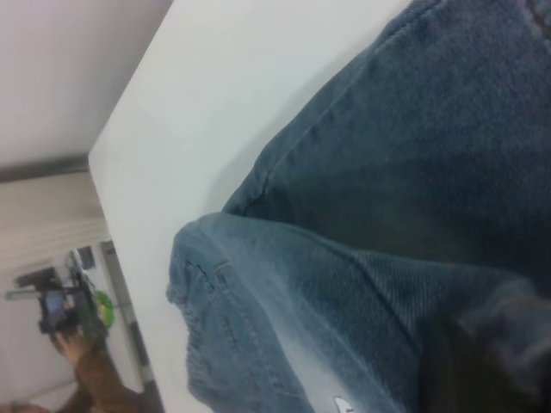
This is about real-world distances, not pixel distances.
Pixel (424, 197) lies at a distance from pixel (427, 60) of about 0.061 meters.
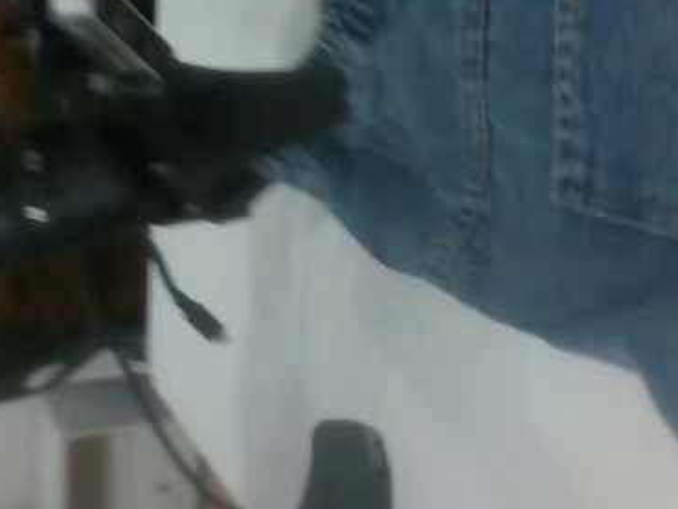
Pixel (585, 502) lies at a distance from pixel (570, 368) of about 0.043 meters.
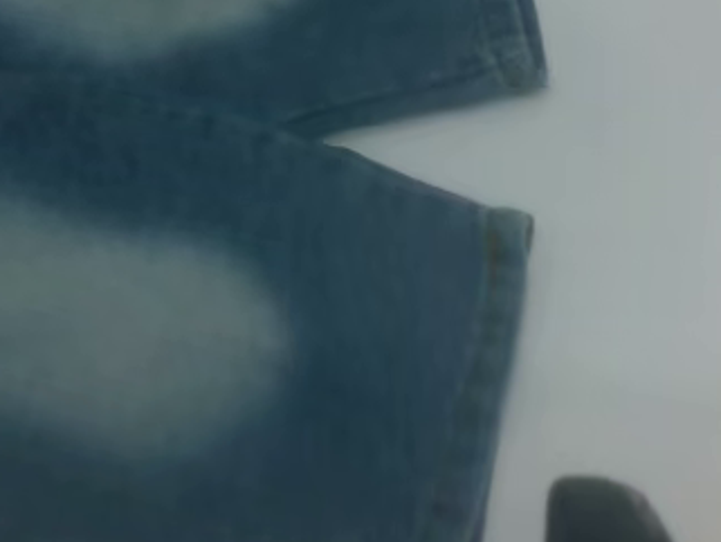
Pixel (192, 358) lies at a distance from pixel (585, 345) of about 0.140 meters.
